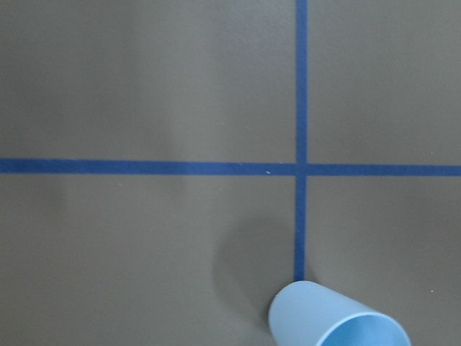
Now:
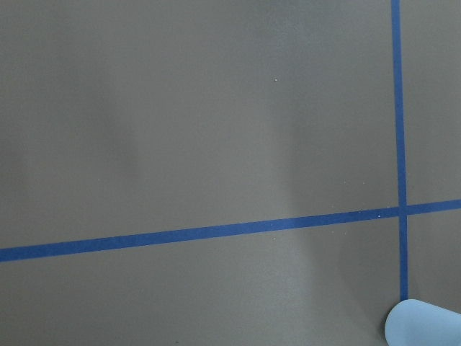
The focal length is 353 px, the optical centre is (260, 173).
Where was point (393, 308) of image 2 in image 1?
[282, 289]
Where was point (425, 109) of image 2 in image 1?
[336, 47]
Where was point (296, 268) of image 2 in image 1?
[150, 227]
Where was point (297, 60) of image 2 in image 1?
out of view
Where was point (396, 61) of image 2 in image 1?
out of view
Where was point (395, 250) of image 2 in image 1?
[288, 217]
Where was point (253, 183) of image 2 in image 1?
[93, 113]
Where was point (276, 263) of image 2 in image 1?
[122, 218]
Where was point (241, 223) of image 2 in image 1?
[74, 161]
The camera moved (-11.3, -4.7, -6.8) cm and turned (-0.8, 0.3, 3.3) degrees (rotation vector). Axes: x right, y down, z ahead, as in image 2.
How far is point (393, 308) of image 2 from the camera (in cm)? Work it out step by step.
In image 1: (282, 289)
Lens distortion: small
Corrected for the turn = (282, 289) rotated by (0.8, -0.3, -3.3) degrees = (287, 282)
Parallax in x = 287 − 393 = -106 px
Pixels from centre = 287 − 260 = 27 px
Depth = (focal length × move right − pixels from centre × move ahead) / parallax = (353 × (-11.3) − 27 × (-6.8)) / (-106) = (-3988.9 − (-183.6)) / (-106) = -3805.3 / (-106) = 35.9 cm
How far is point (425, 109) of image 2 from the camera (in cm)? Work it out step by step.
In image 1: (336, 47)
Lens distortion: small
Corrected for the turn = (336, 47) rotated by (0.8, -0.3, -3.3) degrees = (327, 37)
Parallax in x = 327 − 425 = -98 px
Pixels from centre = 327 − 260 = 67 px
Depth = (focal length × move right − pixels from centre × move ahead) / parallax = (353 × (-11.3) − 67 × (-6.8)) / (-98) = (-3988.9 − (-455.6)) / (-98) = -3533.3 / (-98) = 36.1 cm
